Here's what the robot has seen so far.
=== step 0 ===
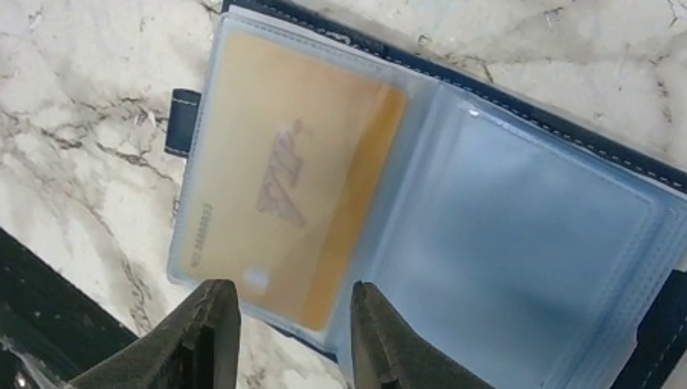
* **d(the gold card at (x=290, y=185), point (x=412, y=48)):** 2.1 inches
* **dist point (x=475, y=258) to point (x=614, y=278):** 1.4 inches
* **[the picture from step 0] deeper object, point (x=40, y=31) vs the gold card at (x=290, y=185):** point (x=40, y=31)
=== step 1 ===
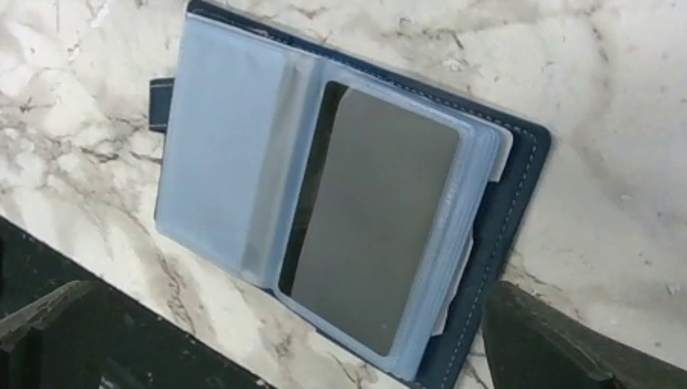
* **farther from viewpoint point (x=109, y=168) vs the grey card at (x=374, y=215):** point (x=109, y=168)
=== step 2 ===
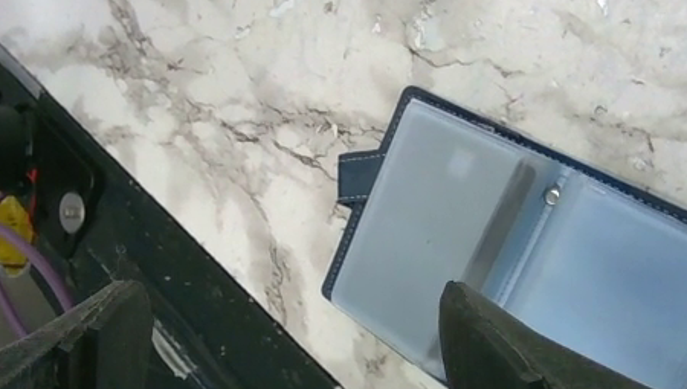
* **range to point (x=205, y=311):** 14.3 inches
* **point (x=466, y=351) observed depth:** 4.8 inches
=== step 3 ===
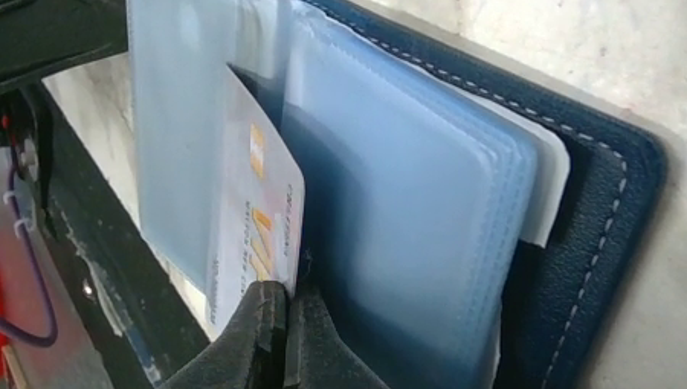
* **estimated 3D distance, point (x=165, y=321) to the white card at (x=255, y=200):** 5.4 inches
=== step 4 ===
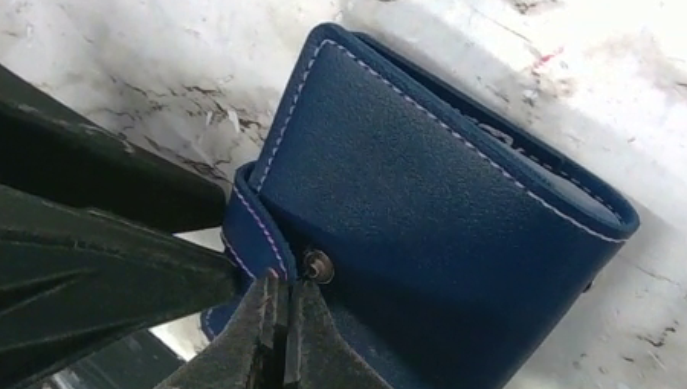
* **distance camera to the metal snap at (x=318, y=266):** 6.0 inches
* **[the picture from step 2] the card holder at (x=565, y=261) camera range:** 9.1 inches
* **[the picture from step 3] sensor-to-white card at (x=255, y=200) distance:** 5.9 inches
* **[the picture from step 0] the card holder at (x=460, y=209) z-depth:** 7.0 inches
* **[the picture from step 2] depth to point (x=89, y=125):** 17.2 inches
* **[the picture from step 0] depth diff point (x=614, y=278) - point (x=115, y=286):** -5.2 inches
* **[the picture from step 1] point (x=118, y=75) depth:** 12.2 inches
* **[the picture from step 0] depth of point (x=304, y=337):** 8.6 inches
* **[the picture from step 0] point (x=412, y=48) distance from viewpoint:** 7.4 inches
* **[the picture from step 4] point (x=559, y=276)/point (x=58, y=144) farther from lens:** point (x=58, y=144)
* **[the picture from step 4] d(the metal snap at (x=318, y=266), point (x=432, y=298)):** 1.1 inches
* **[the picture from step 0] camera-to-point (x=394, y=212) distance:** 7.5 inches
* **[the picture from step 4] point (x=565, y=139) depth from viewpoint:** 5.3 inches
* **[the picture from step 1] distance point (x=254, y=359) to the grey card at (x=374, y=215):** 4.1 inches
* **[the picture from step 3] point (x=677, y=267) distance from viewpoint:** 3.4 inches
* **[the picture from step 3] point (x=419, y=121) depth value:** 4.2 inches
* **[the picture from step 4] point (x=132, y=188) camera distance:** 7.1 inches
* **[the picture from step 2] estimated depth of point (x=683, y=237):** 8.2 inches
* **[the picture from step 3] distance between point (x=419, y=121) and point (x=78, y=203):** 11.5 inches
